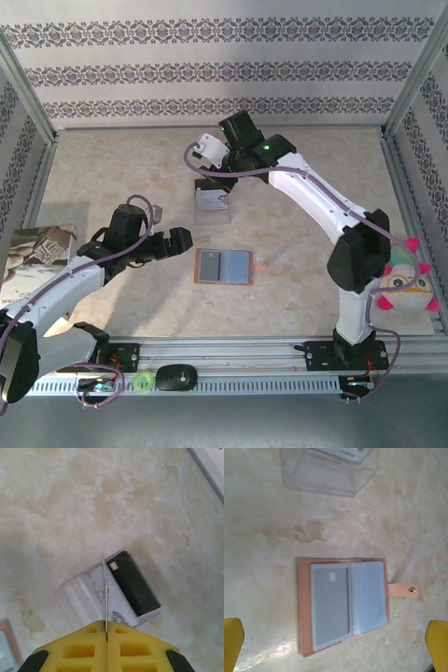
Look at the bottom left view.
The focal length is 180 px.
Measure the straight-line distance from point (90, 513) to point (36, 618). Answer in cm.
20.0 cm
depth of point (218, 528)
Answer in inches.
15.1 in
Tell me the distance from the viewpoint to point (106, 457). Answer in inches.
14.6 in
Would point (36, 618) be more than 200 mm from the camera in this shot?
yep
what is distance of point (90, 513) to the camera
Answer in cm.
33.5 cm
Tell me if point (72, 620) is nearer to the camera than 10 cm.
nope
